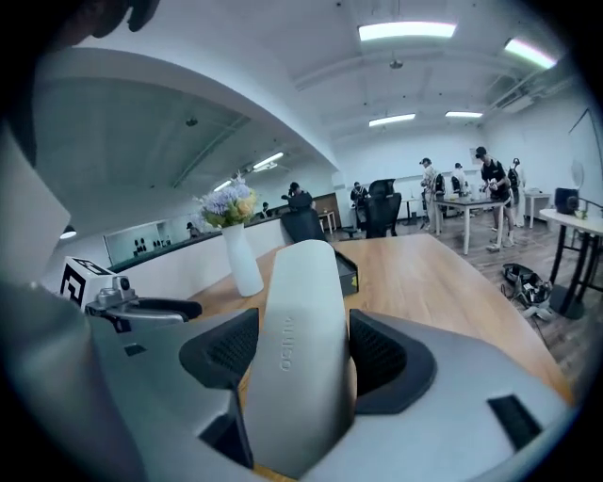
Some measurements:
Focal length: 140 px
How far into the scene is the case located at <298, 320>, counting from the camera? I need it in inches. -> 3.2 in
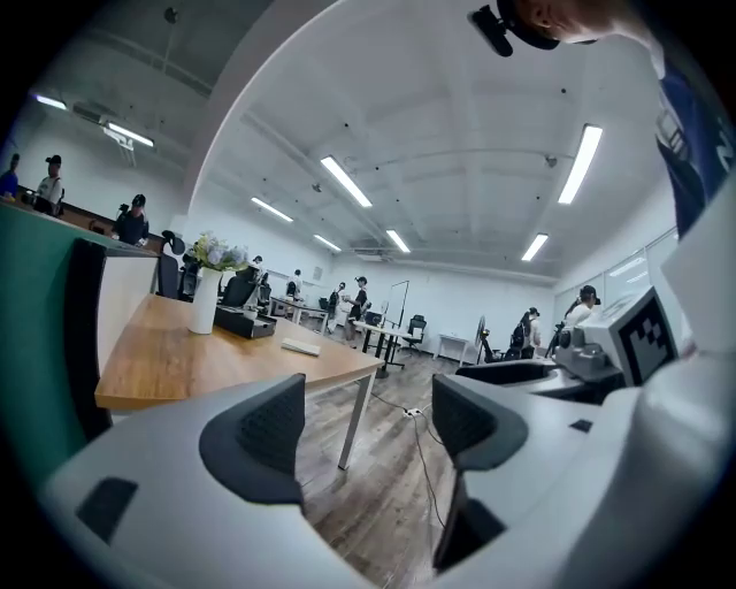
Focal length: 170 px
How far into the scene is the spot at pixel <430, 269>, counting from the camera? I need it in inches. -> 216.2 in
